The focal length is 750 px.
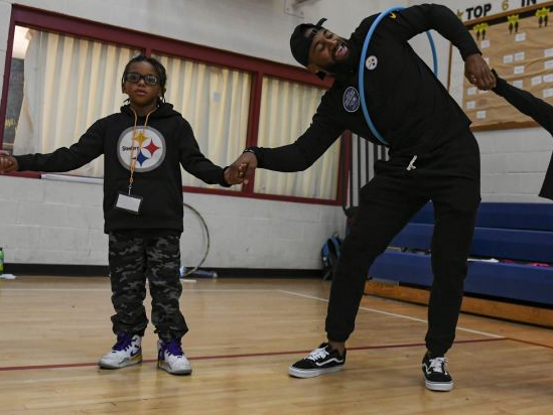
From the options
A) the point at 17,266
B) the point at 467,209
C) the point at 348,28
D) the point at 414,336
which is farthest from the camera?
the point at 348,28

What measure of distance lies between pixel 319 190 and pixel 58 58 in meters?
2.72

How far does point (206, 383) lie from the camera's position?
8.80ft

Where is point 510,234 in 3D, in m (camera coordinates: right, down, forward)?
(1.77, 0.21, 5.47)

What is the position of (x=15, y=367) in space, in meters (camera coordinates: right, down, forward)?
(-0.90, 0.56, 2.85)

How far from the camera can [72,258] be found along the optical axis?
653 centimetres

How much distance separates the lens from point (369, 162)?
7.59m

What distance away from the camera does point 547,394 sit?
8.84 ft

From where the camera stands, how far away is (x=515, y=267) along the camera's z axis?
502 centimetres

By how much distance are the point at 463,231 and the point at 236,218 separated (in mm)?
4588

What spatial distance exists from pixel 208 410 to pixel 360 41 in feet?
4.78

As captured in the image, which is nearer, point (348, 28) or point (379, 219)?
point (379, 219)

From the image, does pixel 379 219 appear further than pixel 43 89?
No

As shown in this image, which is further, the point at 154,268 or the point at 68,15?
the point at 68,15

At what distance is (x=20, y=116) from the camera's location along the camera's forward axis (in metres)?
6.45

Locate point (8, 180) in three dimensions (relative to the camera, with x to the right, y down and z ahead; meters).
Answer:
(-2.06, -0.21, 6.33)

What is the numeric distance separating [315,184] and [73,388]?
17.5 feet

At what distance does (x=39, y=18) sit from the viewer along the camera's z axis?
21.1ft

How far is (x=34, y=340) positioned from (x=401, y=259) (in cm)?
333

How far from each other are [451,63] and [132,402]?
564 centimetres

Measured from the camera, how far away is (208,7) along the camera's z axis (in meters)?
6.99

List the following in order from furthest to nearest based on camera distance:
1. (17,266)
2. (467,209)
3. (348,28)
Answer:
(348,28)
(17,266)
(467,209)

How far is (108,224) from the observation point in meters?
2.93
